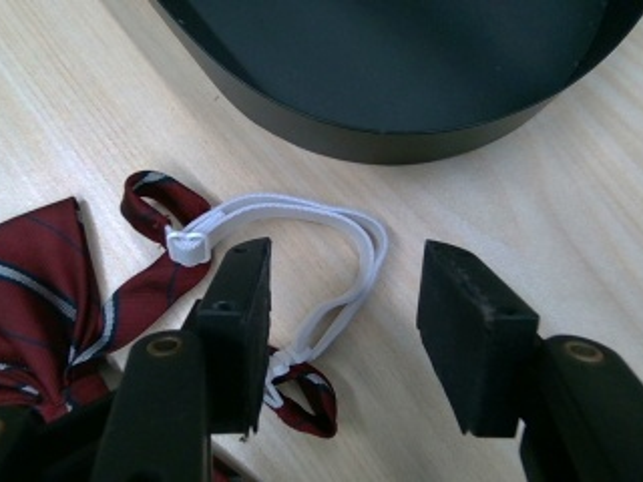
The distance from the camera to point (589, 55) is 14.4 cm.
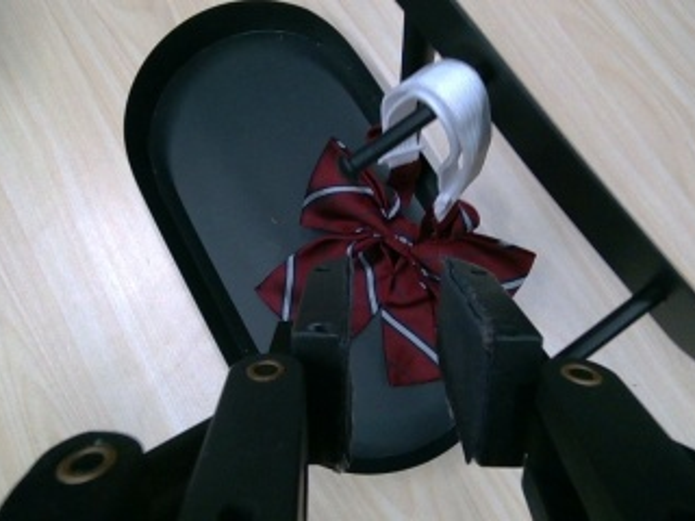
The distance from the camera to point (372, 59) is 31.6 cm.
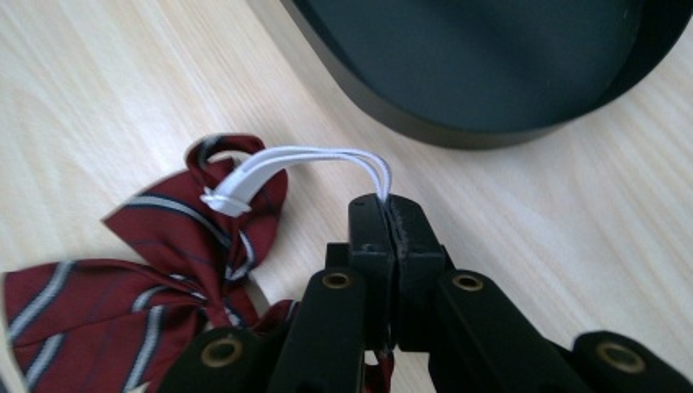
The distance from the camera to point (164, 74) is 16.7 cm.
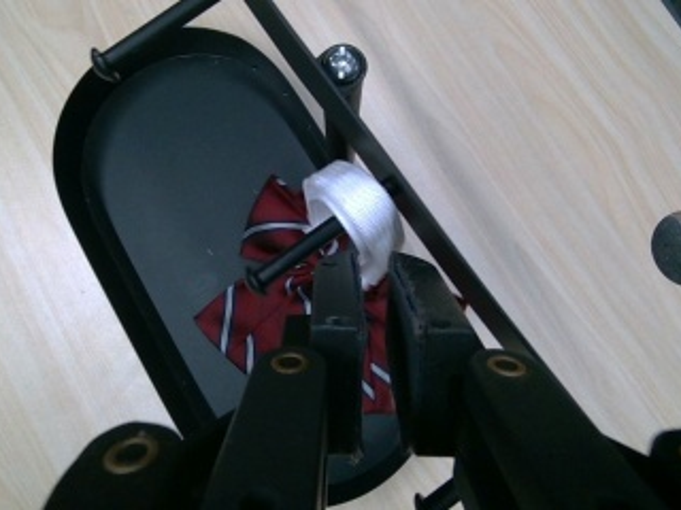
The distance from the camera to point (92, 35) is 30.7 cm.
